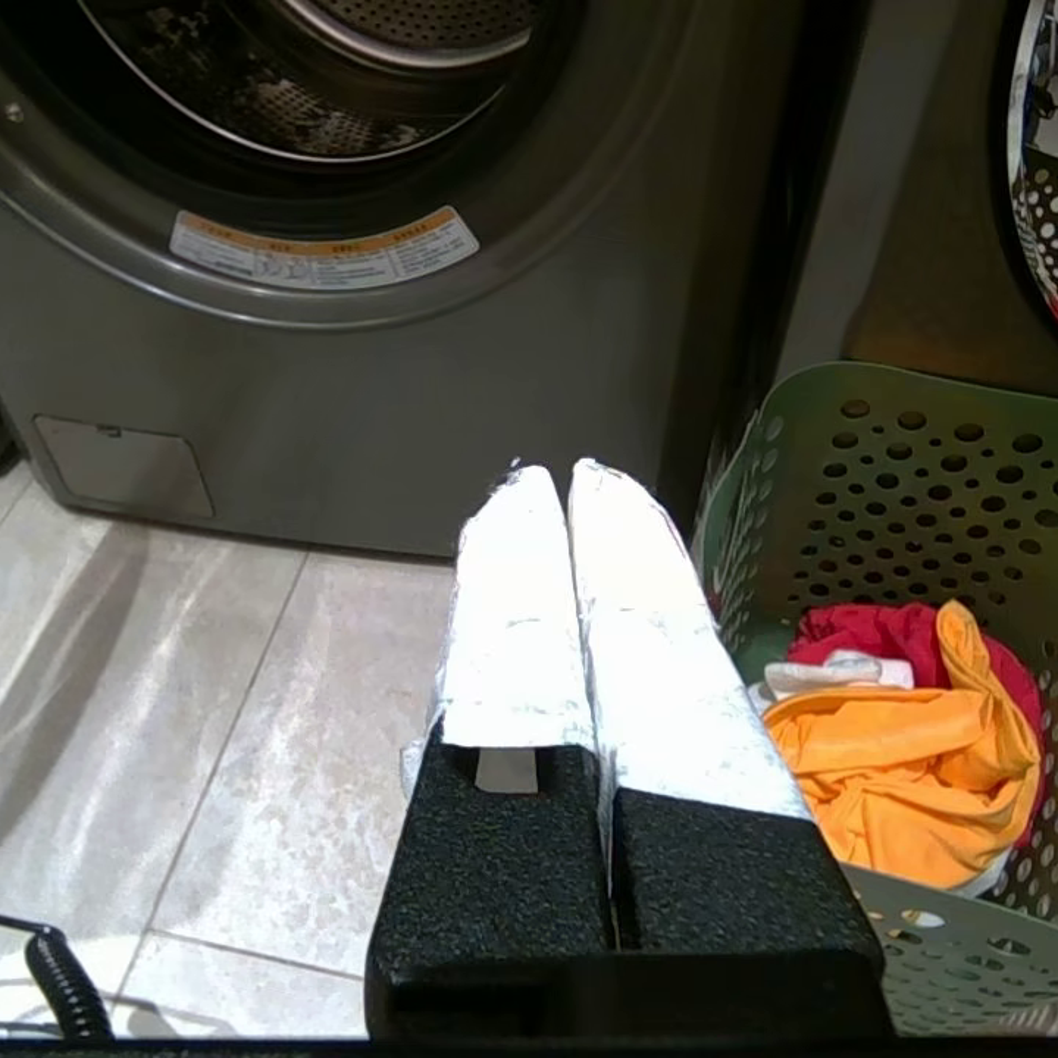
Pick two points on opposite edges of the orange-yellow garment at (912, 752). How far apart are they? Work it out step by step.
True size ≈ 13.9 cm
Endpoints: (877, 686), (977, 875)
Size in the image = √((977 - 877)² + (875 - 686)²) = 214 px
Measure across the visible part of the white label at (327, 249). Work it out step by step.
True size ≈ 25.3 cm
Endpoints: (175, 253), (479, 246)
Size in the image = √((479 - 175)² + (253 - 246)²) = 304 px
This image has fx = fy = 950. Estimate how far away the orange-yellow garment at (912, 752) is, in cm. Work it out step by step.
Depth = focal length × true size / size in the image = 950 × 13.9 / 214 = 61.7 cm
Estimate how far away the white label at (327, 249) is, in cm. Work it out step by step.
Depth = focal length × true size / size in the image = 950 × 25.3 / 304 = 79.1 cm
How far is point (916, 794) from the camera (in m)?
0.645
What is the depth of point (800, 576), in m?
0.839
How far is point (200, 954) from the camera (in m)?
0.739
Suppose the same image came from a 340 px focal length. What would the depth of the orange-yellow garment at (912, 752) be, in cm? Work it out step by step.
Depth = focal length × true size / size in the image = 340 × 13.9 / 214 = 22.1 cm
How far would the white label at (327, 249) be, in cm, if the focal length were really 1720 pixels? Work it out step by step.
Depth = focal length × true size / size in the image = 1720 × 25.3 / 304 = 143.1 cm
